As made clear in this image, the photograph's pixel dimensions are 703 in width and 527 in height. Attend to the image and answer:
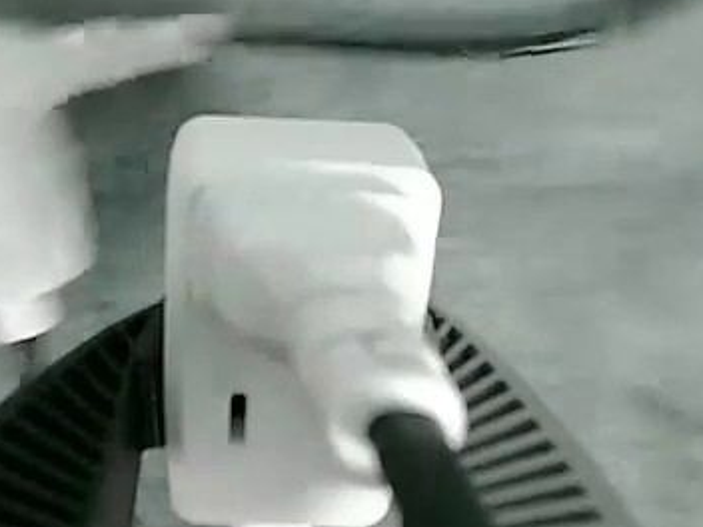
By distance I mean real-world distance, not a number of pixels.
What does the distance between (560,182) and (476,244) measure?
18 mm

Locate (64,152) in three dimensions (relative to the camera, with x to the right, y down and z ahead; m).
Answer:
(-0.054, -0.021, 0.165)

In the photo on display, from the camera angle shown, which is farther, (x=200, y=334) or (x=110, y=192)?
(x=110, y=192)

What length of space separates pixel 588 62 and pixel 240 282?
81 millimetres

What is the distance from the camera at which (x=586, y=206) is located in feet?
0.527

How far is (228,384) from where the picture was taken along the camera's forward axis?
11.2 cm

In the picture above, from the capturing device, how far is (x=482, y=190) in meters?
0.162

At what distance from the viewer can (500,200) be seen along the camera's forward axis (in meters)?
0.162

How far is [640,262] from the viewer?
0.162 meters

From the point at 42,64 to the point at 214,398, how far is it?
72 mm

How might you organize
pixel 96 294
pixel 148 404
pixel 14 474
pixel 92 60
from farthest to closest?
pixel 96 294
pixel 92 60
pixel 148 404
pixel 14 474

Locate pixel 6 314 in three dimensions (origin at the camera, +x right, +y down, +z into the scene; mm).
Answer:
(-61, 9, 157)

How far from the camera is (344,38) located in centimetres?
15.8

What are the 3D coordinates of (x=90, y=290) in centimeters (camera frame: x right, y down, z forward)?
(-5.2, 0.6, 17.5)

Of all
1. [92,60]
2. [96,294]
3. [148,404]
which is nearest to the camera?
[148,404]

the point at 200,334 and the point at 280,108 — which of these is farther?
the point at 280,108

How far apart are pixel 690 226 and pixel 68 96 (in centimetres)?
11.2

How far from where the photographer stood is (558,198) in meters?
0.161

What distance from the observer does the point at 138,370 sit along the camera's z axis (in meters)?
0.114

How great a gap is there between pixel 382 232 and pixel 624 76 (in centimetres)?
7.1

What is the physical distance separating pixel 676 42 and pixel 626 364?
5.5 cm

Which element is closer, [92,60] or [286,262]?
[286,262]

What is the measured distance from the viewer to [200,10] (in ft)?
0.523
